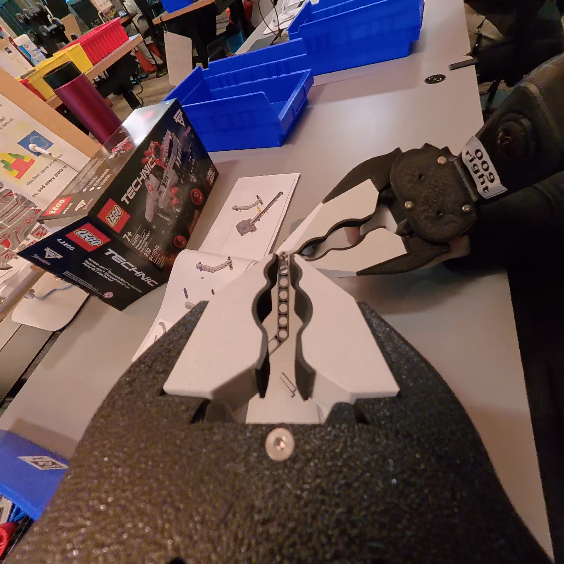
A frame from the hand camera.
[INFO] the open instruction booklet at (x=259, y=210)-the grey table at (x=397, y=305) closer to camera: grey table
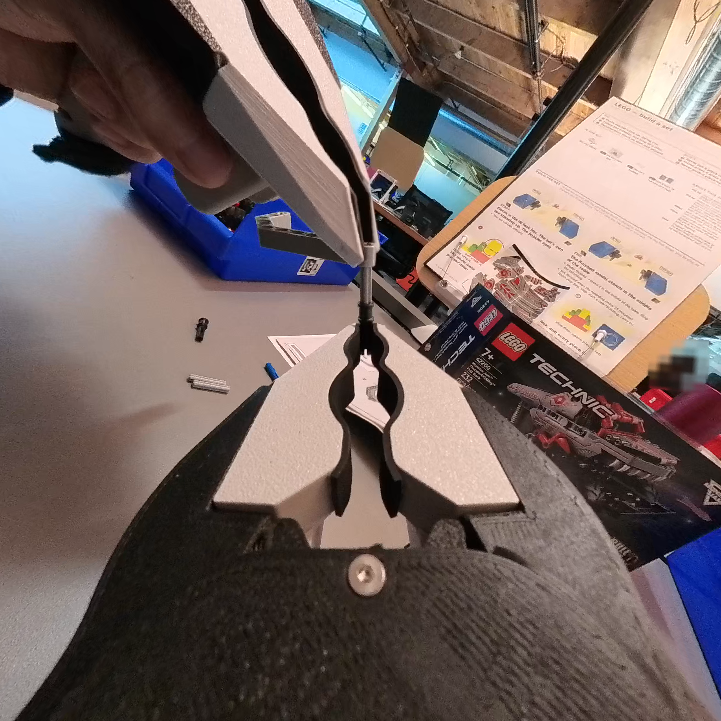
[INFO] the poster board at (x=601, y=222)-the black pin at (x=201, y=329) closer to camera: black pin
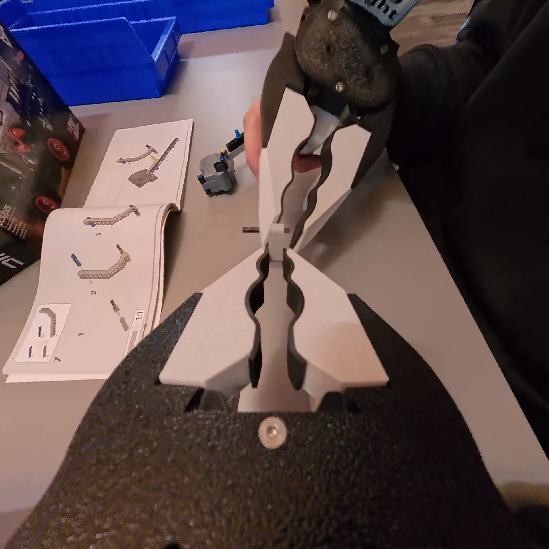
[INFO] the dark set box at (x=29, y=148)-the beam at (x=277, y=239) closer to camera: beam
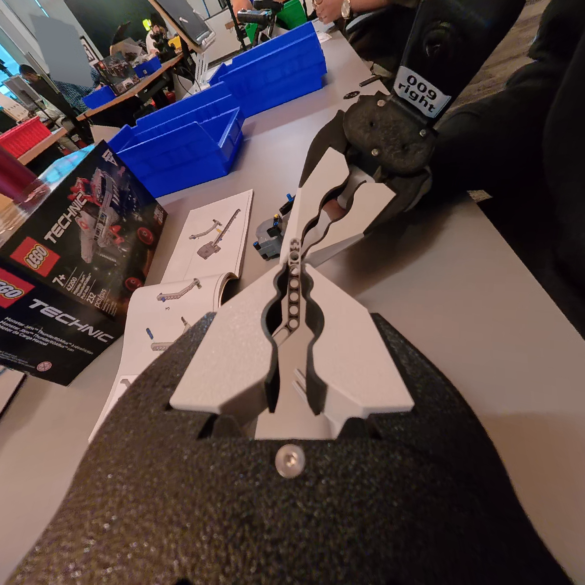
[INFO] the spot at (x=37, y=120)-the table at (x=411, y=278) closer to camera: table at (x=411, y=278)
